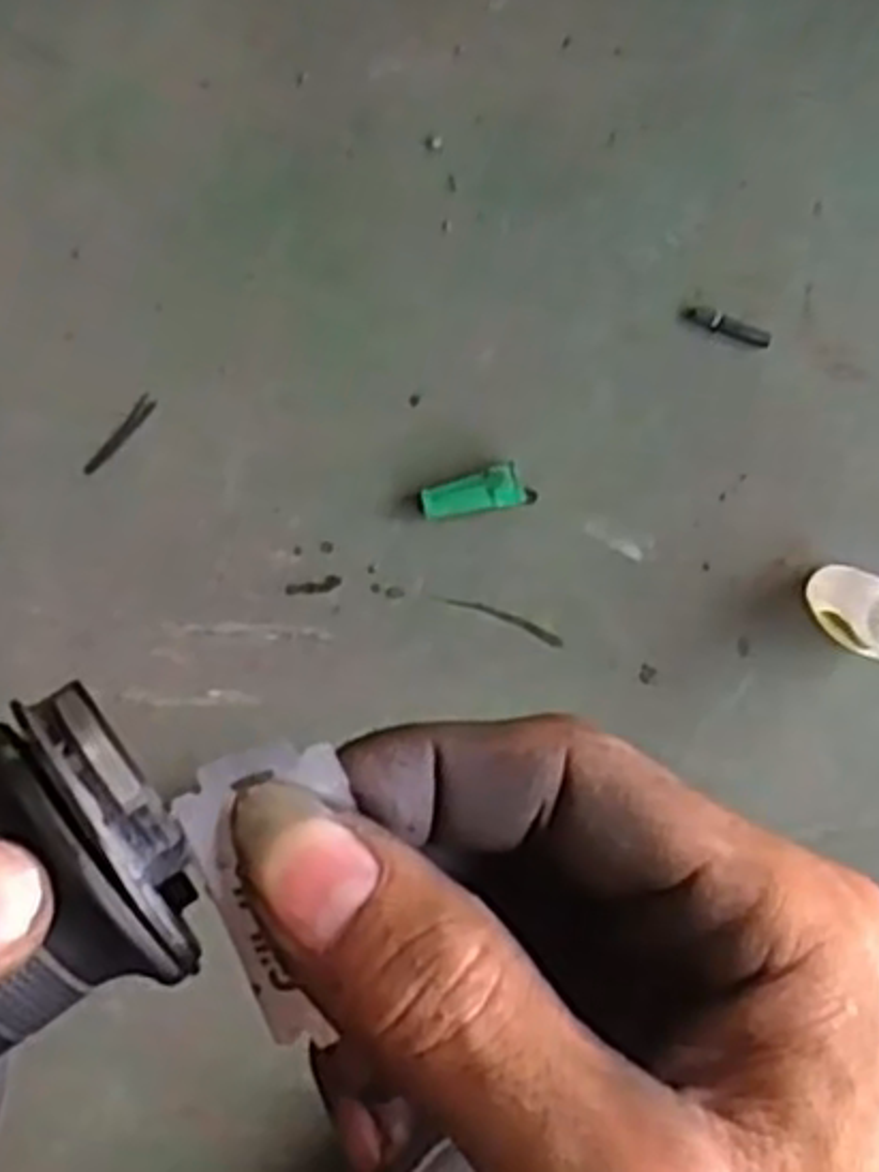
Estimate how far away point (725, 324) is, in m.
0.429
